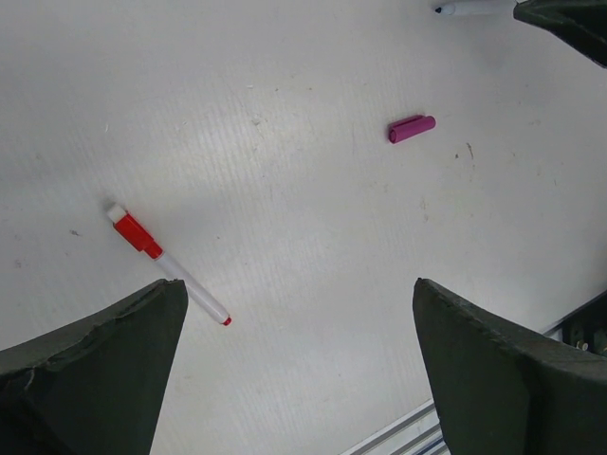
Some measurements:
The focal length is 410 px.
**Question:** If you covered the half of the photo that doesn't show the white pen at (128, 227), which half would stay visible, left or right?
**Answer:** left

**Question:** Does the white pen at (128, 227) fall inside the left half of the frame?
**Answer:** yes

